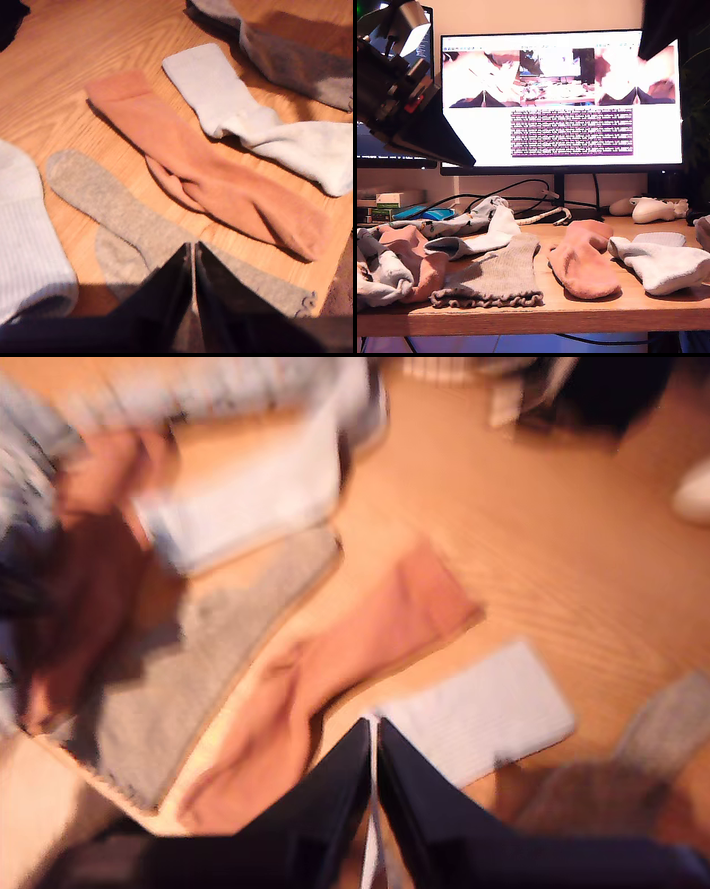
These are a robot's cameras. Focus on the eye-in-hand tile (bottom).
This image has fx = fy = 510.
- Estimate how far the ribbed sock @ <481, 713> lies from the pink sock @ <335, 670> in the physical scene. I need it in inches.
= 4.1
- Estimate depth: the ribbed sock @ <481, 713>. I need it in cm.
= 35.0
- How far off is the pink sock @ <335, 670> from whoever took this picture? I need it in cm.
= 34.5
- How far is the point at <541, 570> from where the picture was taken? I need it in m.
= 0.393
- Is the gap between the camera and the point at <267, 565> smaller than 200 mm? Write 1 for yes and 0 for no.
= 0
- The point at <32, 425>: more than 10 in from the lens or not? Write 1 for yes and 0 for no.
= 1
